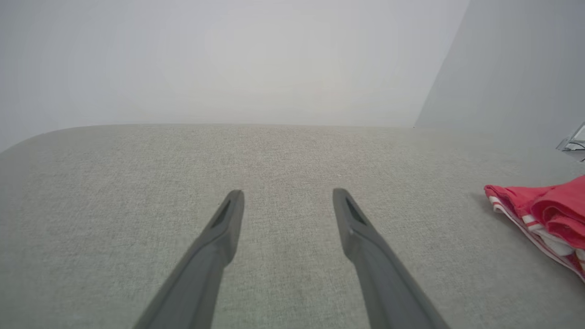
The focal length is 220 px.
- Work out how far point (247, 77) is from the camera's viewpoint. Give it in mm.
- 527 millimeters, roughly.
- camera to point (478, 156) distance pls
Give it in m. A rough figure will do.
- The depth is 0.36 meters.
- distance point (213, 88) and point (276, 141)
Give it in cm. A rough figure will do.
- Estimated: 29 centimeters.
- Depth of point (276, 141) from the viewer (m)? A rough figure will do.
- Somewhere near 0.33 meters.
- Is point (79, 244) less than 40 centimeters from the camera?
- Yes.
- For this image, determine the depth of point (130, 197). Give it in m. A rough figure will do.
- Maybe 0.22 meters.
